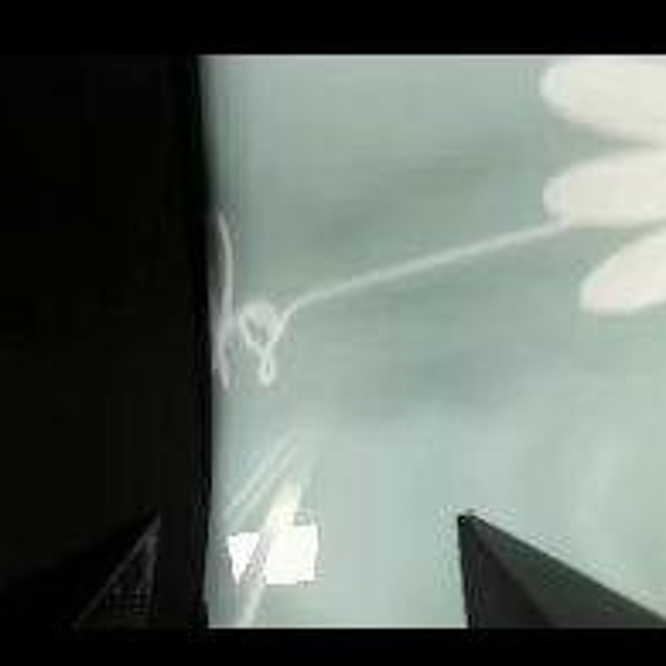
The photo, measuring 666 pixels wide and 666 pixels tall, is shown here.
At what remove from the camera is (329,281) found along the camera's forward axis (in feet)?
0.66

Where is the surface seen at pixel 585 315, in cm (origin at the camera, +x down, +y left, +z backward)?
(-0.4, -5.8, -18.4)

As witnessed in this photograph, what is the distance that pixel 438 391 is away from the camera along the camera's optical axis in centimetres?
20.2

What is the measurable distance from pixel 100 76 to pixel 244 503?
0.13 m

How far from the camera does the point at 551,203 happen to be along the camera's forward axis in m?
0.18

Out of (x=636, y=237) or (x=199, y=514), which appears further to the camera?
(x=199, y=514)

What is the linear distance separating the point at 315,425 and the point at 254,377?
0.071 feet

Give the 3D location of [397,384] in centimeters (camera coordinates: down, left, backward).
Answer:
(1.3, -1.7, -20.5)

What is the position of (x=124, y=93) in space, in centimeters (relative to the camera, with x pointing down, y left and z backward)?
(-5.9, 5.2, -19.6)

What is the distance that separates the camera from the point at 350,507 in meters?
0.22

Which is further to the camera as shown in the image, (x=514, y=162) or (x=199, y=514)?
(x=199, y=514)

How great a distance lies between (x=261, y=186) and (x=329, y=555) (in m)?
0.11

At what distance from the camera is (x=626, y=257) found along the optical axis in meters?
0.18

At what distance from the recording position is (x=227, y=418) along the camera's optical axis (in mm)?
226

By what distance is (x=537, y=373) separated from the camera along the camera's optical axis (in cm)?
19.2

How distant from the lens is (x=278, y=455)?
22.6 centimetres

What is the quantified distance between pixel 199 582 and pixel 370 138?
0.16 metres

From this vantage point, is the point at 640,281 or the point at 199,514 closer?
the point at 640,281

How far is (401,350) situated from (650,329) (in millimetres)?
58

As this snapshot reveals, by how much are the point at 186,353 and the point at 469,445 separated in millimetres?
82

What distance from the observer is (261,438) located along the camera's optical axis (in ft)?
0.74
